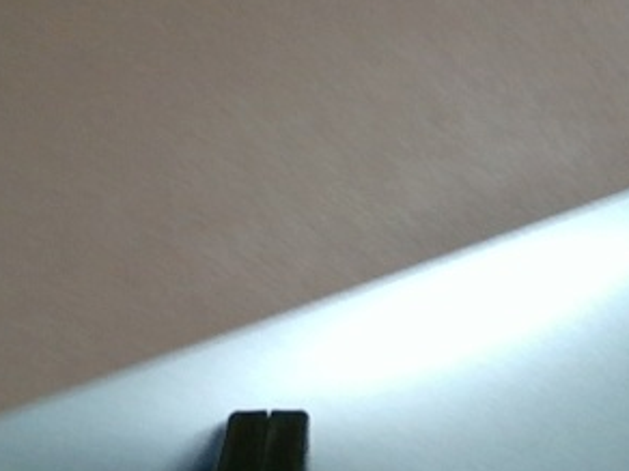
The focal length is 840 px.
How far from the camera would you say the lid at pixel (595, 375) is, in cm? 19.2 cm
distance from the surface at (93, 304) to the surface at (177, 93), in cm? 5.1 cm
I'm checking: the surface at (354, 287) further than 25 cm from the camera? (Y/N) N
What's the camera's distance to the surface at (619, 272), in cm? 19.7 cm
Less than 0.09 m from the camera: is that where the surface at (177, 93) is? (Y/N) N
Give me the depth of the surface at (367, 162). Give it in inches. 7.7 in
